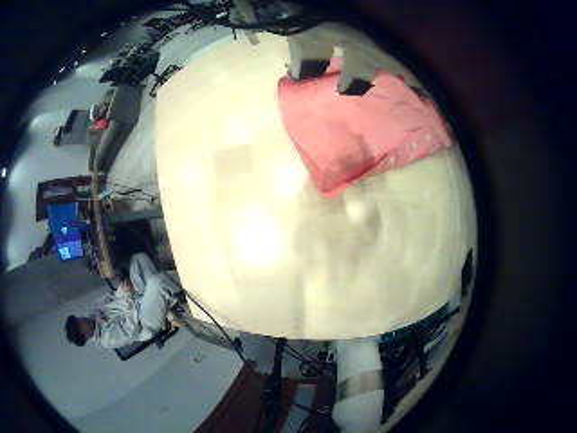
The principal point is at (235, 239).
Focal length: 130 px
The z-distance from the camera to the spot at pixel (157, 211) is 1052 millimeters.
The spot at pixel (249, 305) is at a depth of 253 millimeters.
From the camera's viewpoint, the closer of the spot at pixel (273, 300) and the spot at pixel (265, 139) is the spot at pixel (265, 139).
The photo places the spot at pixel (183, 338) at a depth of 1608 millimeters.
Looking through the camera, the spot at pixel (276, 139) is about 165 millimeters away.
Taking depth into account, the spot at pixel (273, 300) and the spot at pixel (175, 147) are 383 millimeters apart.
Measured from the camera, the spot at pixel (175, 147) is 254 millimeters away.
The straight-line distance between the spot at pixel (265, 139) and the spot at pixel (249, 305) is 296 millimeters.
